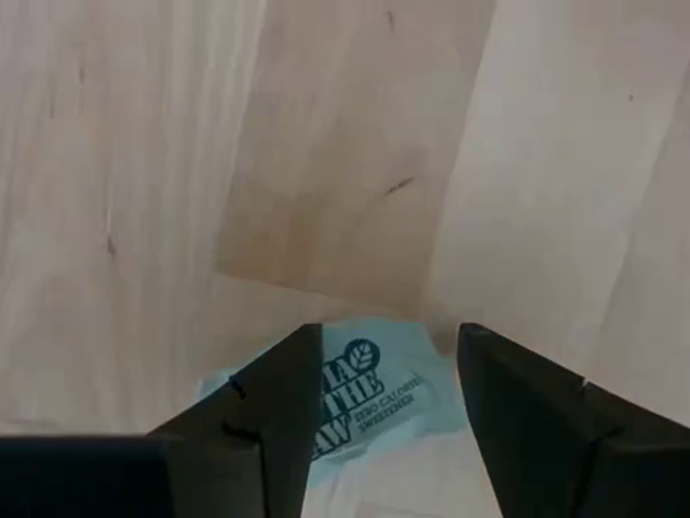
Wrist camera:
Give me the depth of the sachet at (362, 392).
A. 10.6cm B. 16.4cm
A
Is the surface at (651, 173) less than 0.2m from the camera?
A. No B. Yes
B
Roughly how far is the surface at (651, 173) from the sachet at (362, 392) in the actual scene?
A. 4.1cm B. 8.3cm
B
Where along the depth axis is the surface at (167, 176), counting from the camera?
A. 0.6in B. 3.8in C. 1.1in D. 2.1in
B
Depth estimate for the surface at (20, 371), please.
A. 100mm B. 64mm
A
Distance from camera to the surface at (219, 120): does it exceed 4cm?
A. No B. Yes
B
